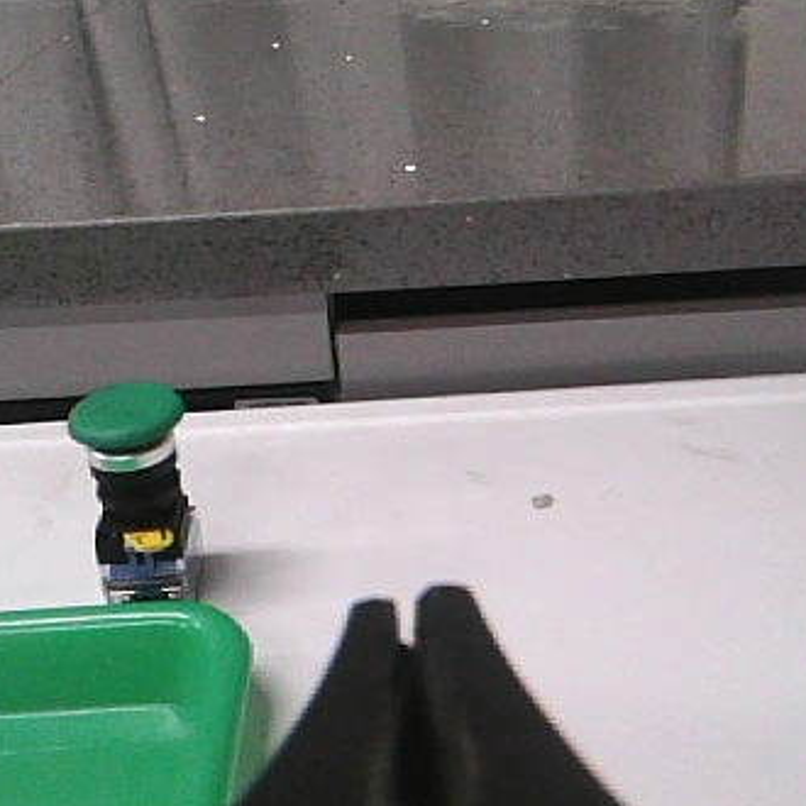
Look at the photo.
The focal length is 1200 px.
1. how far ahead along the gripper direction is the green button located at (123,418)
26.6 centimetres
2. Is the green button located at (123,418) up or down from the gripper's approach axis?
down
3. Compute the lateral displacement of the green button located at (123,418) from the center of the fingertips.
9.6 centimetres to the left
